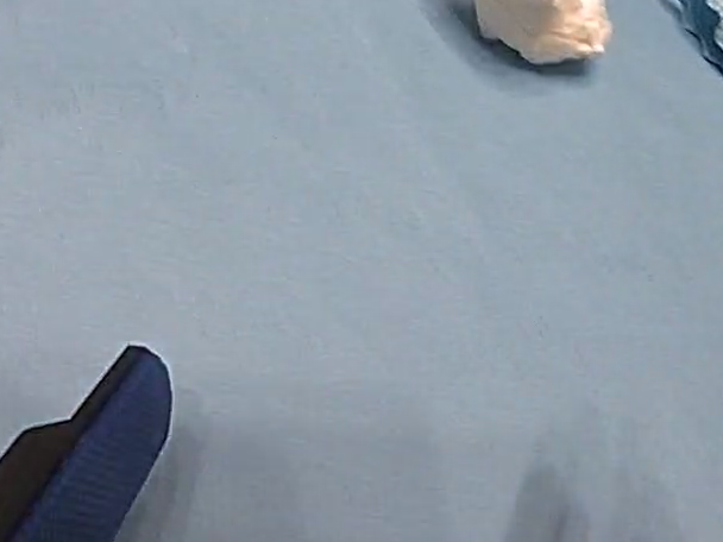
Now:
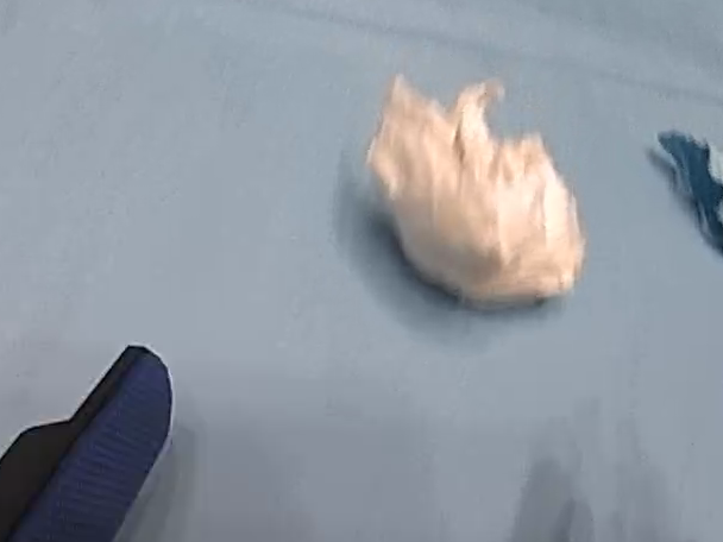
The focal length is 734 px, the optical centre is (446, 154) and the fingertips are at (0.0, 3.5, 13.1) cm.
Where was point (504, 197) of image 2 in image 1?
out of view
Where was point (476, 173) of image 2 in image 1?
out of view
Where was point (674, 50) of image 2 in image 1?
out of view
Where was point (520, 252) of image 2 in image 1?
[566, 6]
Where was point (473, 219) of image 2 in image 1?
out of view
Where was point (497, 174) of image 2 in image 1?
out of view
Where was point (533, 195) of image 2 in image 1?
out of view
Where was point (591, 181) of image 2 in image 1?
[613, 4]
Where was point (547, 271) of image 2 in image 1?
[583, 39]
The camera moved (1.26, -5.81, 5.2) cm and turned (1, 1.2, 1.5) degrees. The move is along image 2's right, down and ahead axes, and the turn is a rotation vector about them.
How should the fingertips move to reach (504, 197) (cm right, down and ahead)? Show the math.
Match in image 1: out of view, so can't triangulate
Depth by eye ~ 15.2 cm
Right of the camera = (x - centre x) * depth / focal length = (504 - 446) * 15.2 / 734 = 1.2 cm
Down from the camera = (y - centre y) * depth / focal length = (197 - 154) * 15.2 / 734 = 0.9 cm
Offset = (right, down, depth) - fingertips = (1.2, 0.9, 15.2) - (0.0, 3.5, 13.1) = (1.2, -2.6, 2.1) cm
Between the fingers? no
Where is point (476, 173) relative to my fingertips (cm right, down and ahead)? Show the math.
Match in image 1: out of view, so can't triangulate
Depth by eye ~ 14.7 cm
Right of the camera = (x - centre x) * depth / focal length = (476 - 446) * 14.7 / 734 = 0.6 cm
Down from the camera = (y - centre y) * depth / focal length = (173 - 154) * 14.7 / 734 = 0.4 cm
Offset = (right, down, depth) - fingertips = (0.6, 0.4, 14.7) - (0.0, 3.5, 13.1) = (0.6, -3.1, 1.6) cm
Between the fingers? no
